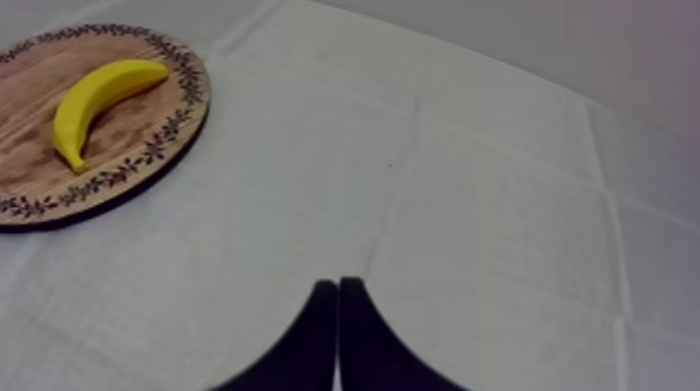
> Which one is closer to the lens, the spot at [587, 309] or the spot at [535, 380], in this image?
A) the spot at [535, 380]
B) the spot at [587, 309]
A
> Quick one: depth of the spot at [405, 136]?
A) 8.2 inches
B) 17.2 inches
B
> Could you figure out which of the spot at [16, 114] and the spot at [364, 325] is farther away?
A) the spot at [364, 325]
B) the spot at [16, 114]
B
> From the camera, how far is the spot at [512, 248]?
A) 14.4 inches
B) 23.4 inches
A
